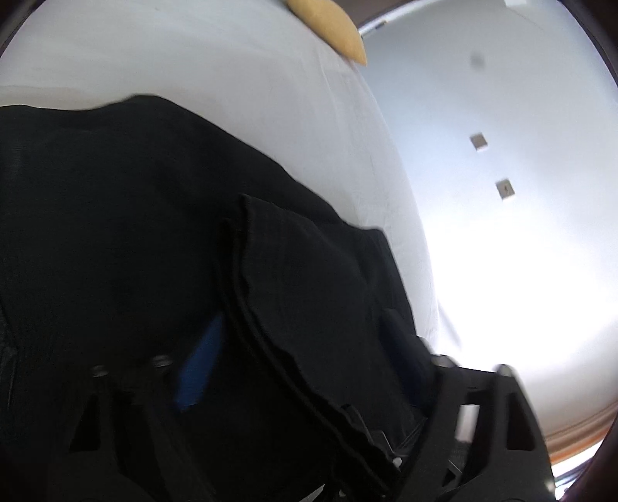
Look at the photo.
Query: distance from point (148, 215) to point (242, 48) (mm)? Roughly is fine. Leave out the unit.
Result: 357
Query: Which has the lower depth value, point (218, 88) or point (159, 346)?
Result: point (159, 346)
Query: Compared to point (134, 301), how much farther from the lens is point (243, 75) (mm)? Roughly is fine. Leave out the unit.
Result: 159
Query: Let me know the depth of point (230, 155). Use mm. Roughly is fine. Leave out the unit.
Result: 197
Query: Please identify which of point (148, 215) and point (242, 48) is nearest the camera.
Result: point (148, 215)
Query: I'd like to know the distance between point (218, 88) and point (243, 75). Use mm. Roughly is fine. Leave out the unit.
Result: 73
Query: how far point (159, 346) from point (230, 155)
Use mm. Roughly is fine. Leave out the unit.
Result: 166
